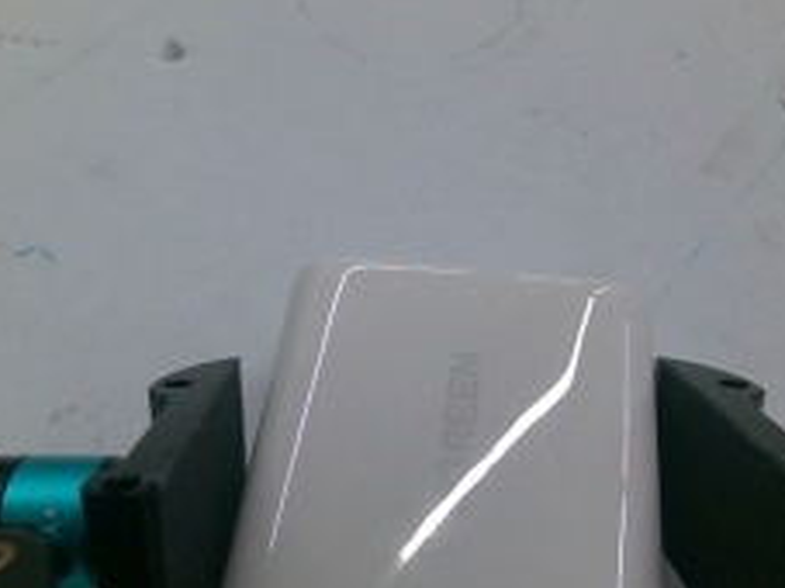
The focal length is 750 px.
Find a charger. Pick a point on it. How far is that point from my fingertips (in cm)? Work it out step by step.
Where the fingertips would meet: at (445, 458), depth ≈ 11.4 cm
Charger: at (444, 562), depth ≈ 7.5 cm
Ahead = object depth - fingertip depth = 7.5 - 11.4 = -3.9 cm
Right of the fingertips ≈ -0.3 cm
Down from the fingertips ≈ 0.8 cm
Distance = √(ahead² + right² + down²) = √((-3.9)² + (-0.3)² + 0.8²) = 4.0 cm
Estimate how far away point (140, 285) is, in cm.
13.0
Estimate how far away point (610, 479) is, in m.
0.078
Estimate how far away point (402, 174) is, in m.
0.142
